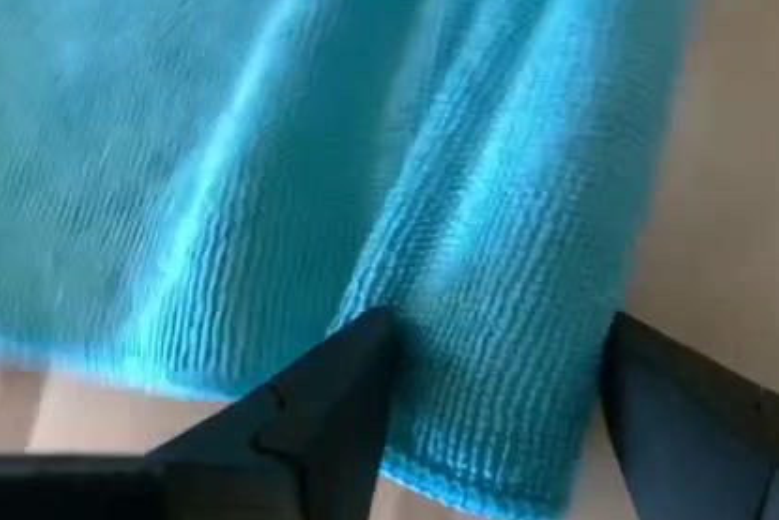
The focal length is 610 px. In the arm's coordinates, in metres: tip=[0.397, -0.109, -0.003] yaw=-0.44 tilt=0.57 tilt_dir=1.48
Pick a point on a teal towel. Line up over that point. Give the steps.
Teal towel: pixel (243, 115)
Where the gripper would land: (506, 340)
Gap right in the picture ≈ -0.050 m
Gap up in the picture ≈ 0.045 m
Picture right, in the arm's axes = (cos(yaw), sin(yaw)) = (cos(-0.44), sin(-0.44)) = (0.905, -0.426)
Picture up, in the arm's axes = (-sin(yaw), cos(yaw)) = (0.426, 0.905)
Move = gap right × picture right + gap up × picture up = -0.050 × (0.905, -0.426) + 0.045 × (0.426, 0.905) = (-0.026, 0.062) m
New position = tip + move = (0.397, -0.109) + (-0.026, 0.062) = (0.371, -0.047) m
Length of the move = √((-0.026)² + 0.062²) = 0.067 m
Lined up before moving (within 0.02 m)? 0.067 ≥ 0.02, so no
